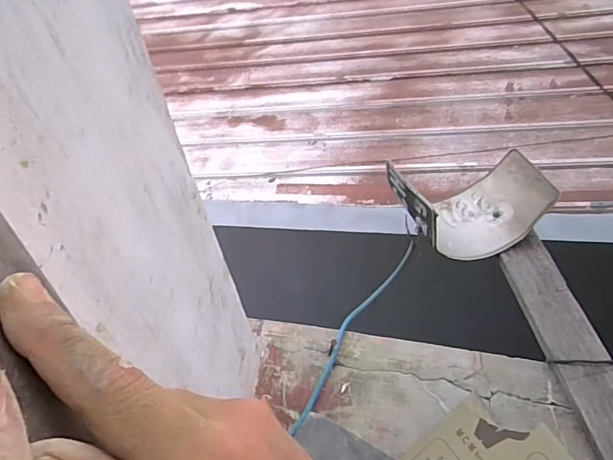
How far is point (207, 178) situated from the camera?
2331 millimetres

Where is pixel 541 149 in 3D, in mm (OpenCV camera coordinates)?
(1040, -355, 2034)

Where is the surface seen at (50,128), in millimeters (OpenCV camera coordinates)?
(-97, -39, 192)

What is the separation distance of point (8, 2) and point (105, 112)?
59 mm

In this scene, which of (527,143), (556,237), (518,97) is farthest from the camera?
(518,97)

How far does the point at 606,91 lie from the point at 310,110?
1435 millimetres

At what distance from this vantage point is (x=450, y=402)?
1.537 feet

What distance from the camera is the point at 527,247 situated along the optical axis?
22.40 inches

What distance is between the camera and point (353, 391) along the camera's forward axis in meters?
0.492

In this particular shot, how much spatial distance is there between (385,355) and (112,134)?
378 mm

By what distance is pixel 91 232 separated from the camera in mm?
223

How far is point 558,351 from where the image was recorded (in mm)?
483

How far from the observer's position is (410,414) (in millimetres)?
469

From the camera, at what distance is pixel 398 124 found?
2367 millimetres

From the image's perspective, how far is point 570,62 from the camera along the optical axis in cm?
224.9

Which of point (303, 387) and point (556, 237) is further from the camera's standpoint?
point (556, 237)

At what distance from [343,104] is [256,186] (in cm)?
73.6

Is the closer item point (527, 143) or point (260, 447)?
point (260, 447)

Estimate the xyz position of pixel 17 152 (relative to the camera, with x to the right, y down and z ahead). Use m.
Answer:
(-0.101, -0.027, 0.178)

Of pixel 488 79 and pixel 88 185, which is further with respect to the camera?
pixel 488 79

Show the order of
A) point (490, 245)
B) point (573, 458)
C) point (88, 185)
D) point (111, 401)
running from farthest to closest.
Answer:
point (490, 245) > point (573, 458) > point (88, 185) > point (111, 401)

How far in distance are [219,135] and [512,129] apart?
1.449 m

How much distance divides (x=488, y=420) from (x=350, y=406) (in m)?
0.137
